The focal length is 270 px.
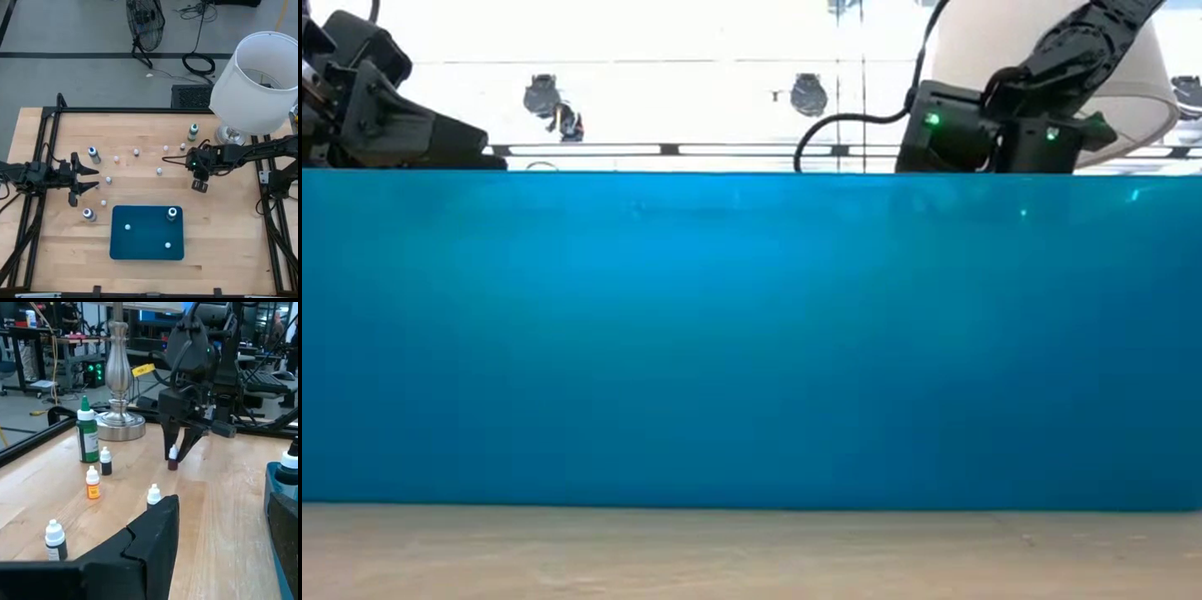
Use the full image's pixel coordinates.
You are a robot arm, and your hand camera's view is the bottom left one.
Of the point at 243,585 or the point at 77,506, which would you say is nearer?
the point at 243,585

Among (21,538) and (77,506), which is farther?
(77,506)

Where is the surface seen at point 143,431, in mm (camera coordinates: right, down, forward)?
(-10, -46, 657)

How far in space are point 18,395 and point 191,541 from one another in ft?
14.522

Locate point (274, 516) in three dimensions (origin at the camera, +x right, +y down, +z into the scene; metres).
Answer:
(0.045, 0.024, 0.090)

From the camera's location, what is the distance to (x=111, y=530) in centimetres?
35.0

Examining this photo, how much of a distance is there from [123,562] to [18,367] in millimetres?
4480

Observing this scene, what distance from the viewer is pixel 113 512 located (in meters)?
0.383

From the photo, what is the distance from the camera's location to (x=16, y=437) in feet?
9.351

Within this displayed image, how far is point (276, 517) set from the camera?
8.8 centimetres

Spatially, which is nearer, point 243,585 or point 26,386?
point 243,585

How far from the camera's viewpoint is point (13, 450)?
0.531 metres

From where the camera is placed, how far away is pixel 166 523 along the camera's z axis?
7.9 centimetres

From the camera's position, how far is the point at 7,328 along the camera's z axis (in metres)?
3.810

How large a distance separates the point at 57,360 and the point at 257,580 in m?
4.308

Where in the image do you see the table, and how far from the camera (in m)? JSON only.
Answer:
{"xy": [211, 501], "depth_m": 0.404}

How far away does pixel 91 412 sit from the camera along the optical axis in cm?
49.4

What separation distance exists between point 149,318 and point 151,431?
787mm
